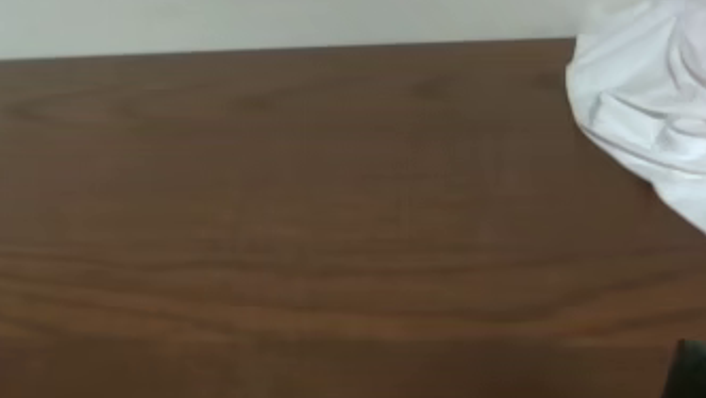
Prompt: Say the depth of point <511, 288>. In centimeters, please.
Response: 35.0 centimeters

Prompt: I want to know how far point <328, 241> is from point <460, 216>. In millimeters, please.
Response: 77 millimeters

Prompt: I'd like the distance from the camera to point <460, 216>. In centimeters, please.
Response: 39.8 centimeters

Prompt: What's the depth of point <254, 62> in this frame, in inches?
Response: 23.0 inches

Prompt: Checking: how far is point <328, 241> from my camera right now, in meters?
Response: 0.386 meters

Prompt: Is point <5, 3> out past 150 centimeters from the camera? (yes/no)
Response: No

